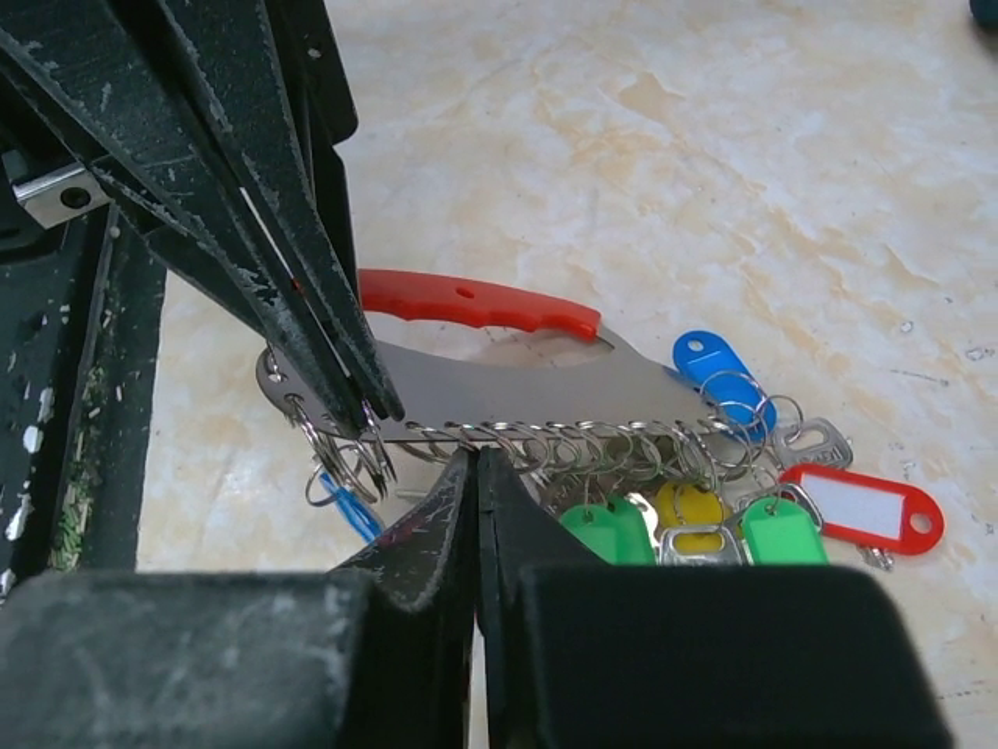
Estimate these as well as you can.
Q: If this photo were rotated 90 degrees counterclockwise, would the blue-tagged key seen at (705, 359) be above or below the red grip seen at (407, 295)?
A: Above.
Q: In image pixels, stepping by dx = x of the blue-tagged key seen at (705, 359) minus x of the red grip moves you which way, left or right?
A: Right.
